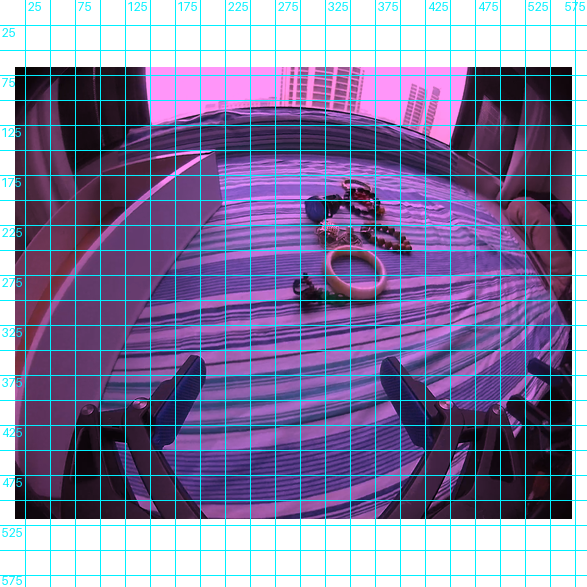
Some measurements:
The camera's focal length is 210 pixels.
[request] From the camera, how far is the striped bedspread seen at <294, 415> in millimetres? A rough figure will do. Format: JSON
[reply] {"result_mm": 155}
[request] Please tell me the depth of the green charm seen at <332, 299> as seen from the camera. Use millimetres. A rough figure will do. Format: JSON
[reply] {"result_mm": 222}
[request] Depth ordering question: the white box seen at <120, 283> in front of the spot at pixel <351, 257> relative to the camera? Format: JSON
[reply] {"result": true}
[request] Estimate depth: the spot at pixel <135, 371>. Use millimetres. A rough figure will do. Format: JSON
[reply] {"result_mm": 162}
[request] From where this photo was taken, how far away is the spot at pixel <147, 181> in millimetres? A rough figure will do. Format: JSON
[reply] {"result_mm": 284}
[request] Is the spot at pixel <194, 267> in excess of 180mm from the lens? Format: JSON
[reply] {"result": true}
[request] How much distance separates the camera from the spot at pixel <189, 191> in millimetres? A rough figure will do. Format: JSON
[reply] {"result_mm": 229}
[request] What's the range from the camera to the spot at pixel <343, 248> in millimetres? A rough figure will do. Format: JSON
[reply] {"result_mm": 259}
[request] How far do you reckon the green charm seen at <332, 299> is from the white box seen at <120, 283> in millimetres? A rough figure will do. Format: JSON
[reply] {"result_mm": 219}
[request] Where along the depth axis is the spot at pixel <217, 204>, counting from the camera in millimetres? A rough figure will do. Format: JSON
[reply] {"result_mm": 310}
